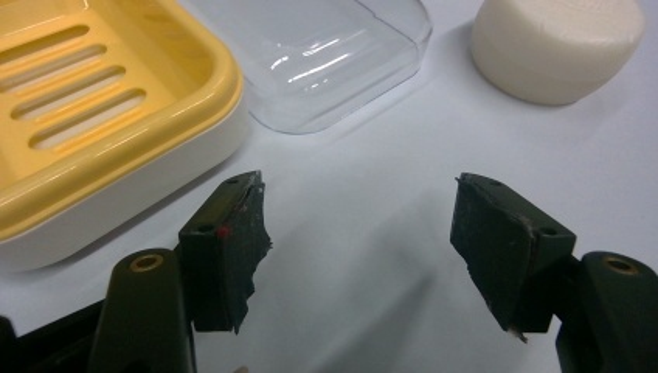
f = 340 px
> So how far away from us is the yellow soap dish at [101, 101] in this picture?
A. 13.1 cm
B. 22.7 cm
A.
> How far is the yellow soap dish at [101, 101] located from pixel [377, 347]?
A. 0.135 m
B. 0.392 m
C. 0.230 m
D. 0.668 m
A.
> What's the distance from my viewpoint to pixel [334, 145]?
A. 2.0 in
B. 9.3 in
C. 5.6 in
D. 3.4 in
C.
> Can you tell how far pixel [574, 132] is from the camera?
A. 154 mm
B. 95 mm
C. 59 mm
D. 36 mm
A.
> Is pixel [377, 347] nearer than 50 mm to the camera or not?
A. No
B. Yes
A.
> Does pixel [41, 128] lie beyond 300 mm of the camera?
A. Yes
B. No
B.
